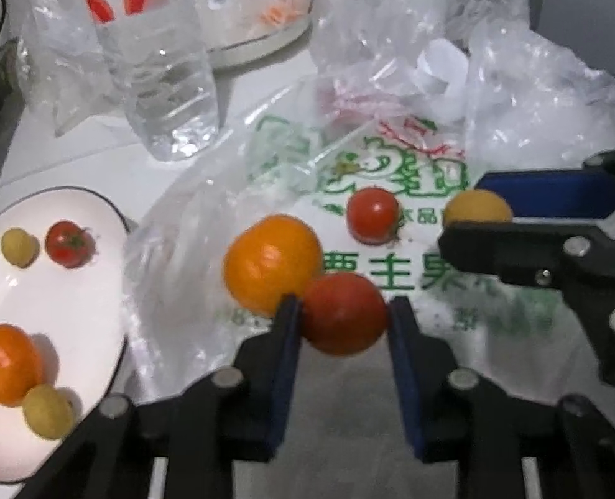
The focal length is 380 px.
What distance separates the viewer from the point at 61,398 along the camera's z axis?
0.137m

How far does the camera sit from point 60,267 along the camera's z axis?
0.198m

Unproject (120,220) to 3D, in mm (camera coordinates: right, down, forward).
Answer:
(-96, -13, 179)

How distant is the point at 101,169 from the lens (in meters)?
0.262

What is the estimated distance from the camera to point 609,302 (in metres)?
0.065

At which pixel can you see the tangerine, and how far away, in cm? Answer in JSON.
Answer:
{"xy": [270, 262], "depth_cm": 14.4}

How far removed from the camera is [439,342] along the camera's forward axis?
0.094m

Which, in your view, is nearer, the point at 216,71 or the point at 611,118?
the point at 611,118

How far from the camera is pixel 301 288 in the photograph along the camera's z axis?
0.147 meters

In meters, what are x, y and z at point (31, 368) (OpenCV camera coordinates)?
(-0.131, 0.059, 0.139)

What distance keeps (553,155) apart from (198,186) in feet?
0.663

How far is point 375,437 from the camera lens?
5.44 inches

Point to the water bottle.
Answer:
(146,17)

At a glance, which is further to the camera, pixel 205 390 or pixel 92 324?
pixel 92 324

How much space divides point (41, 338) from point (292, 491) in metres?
0.153

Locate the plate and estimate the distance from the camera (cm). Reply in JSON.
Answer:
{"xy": [34, 309], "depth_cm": 18.3}

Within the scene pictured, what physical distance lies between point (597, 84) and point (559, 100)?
3.2 cm

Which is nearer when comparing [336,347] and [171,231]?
[336,347]

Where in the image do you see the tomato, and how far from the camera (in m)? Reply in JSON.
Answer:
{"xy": [345, 315], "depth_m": 0.113}

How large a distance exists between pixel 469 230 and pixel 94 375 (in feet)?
0.570

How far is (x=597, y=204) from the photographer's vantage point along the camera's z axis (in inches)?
4.07
